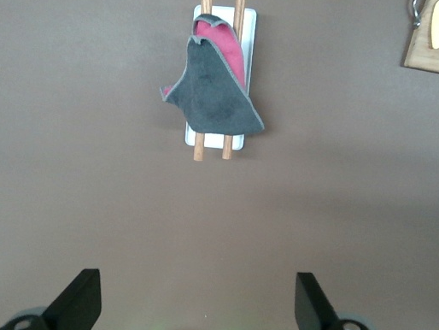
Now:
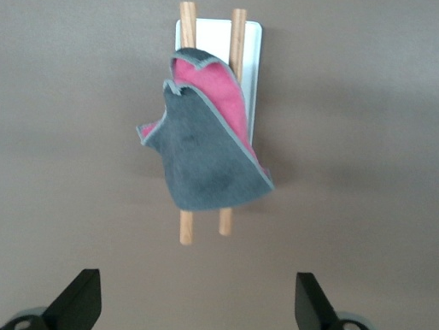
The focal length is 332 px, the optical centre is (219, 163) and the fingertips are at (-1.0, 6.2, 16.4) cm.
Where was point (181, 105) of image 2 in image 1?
[200, 52]
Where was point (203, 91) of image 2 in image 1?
[215, 44]
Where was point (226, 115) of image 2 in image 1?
[231, 64]
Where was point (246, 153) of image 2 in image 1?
[244, 94]
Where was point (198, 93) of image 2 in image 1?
[212, 44]
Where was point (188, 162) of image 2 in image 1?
[203, 94]
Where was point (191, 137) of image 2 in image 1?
[206, 76]
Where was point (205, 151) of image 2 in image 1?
[215, 88]
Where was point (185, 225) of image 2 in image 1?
[198, 145]
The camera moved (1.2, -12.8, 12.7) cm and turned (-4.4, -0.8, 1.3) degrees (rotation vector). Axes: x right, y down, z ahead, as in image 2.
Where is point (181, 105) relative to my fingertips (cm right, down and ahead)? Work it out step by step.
In image 1: (200, 52)
Lens distortion: small
With the camera's turn undone = (200, 52) rotated by (4.4, 0.8, -1.3) degrees = (201, 23)
Shift in y = 23 - 105 = -82 px
Pixels from centre = 23 - 163 = -140 px
Depth = (focal length * move down - pixels from centre * move ahead) / shift = (332 * (-12.8) - (-140) * 12.7) / (-82) = (-4249.6 - (-1778)) / (-82) = -2471.6 / (-82) = 30.1 cm
Right of the camera = (x - centre x) * depth / focal length = (181 - 219) * 30.1 / 332 = -3.4 cm
Down from the camera = (y - centre y) * depth / focal length = (105 - 163) * 30.1 / 332 = -5.3 cm
Offset = (right, down, depth) - fingertips = (-3.4, -5.3, 30.1) - (-1.0, 6.2, 16.4) = (-2.4, -11.5, 13.7) cm
Between the fingers? no
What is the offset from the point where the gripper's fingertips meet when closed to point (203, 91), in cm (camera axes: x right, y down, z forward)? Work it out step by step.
In image 1: (215, 44)
Lens distortion: small
With the camera's turn undone = (215, 44) rotated by (4.4, 0.8, -1.3) degrees = (217, 14)
Shift in y = 14 - 91 = -77 px
Pixels from centre = 14 - 163 = -149 px
Depth = (focal length * move down - pixels from centre * move ahead) / shift = (332 * (-12.8) - (-149) * 12.7) / (-77) = (-4249.6 - (-1892.3)) / (-77) = -2357.3 / (-77) = 30.6 cm
Right of the camera = (x - centre x) * depth / focal length = (203 - 219) * 30.6 / 332 = -1.5 cm
Down from the camera = (y - centre y) * depth / focal length = (91 - 163) * 30.6 / 332 = -6.6 cm
Offset = (right, down, depth) - fingertips = (-1.5, -6.6, 30.6) - (-1.0, 6.2, 16.4) = (-0.5, -12.8, 14.2) cm
Between the fingers? no
